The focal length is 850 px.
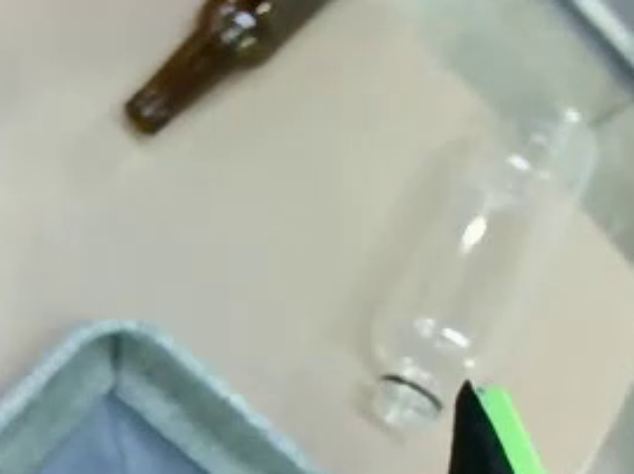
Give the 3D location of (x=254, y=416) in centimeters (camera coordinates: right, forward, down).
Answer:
(-2.7, 37.5, 8.0)

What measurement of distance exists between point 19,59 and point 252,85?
0.146m

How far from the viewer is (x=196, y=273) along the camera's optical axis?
49.3cm

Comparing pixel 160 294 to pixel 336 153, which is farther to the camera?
pixel 336 153

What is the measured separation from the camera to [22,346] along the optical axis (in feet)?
1.444

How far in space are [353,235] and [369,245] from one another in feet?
0.043

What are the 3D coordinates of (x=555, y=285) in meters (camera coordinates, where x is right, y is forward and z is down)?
(0.175, 0.613, 0.035)

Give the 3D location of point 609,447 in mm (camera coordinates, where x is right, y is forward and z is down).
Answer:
(632, 1730, 443)

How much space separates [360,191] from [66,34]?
0.688 feet

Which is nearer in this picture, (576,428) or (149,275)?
(149,275)

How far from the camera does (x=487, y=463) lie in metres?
0.130

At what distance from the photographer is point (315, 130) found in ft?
1.801

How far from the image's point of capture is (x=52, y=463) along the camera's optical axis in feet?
1.402

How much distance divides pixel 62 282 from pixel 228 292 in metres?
0.098

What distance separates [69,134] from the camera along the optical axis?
0.476 meters

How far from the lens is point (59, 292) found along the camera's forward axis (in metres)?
0.455

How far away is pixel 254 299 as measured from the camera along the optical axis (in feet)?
1.659

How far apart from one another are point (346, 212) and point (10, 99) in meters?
0.219

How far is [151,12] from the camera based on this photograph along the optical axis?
515 millimetres

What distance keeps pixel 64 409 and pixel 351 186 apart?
9.15 inches
